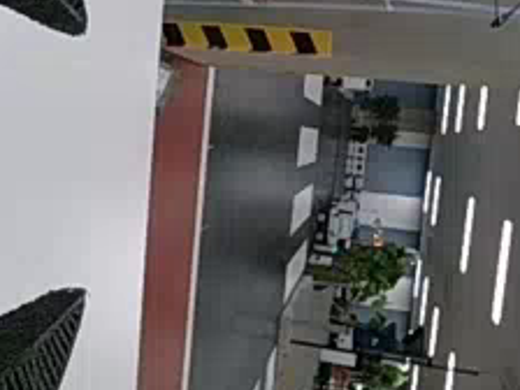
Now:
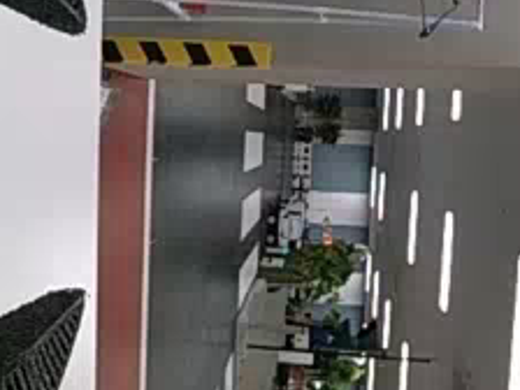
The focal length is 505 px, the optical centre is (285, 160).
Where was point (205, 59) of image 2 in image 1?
[266, 45]
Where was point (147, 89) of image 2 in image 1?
[206, 76]
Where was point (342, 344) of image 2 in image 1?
[387, 348]
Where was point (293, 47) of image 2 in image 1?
[356, 35]
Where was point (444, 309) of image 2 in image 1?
[496, 321]
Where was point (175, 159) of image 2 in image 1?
[230, 148]
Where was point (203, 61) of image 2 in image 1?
[263, 47]
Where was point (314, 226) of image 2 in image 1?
[364, 227]
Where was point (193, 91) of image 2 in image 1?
[251, 81]
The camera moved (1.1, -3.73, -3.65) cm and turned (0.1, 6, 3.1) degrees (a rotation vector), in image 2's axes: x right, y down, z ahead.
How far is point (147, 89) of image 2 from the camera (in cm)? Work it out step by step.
Same point in image 1: (206, 76)
Lens distortion: small
Without the rotation = (206, 76) rotated by (-0.1, -6, -3.1) degrees = (146, 81)
Shift in y = 81 − 89 = -8 px, too small to triangulate
Depth ≈ 291.5 cm
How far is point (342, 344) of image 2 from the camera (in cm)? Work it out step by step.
Same point in image 1: (387, 348)
Lens distortion: small
Without the rotation = (387, 348) rotated by (-0.1, -6, -3.1) degrees = (343, 342)
Shift in y = 342 − 344 = -2 px, too small to triangulate
Depth ≈ 653.1 cm
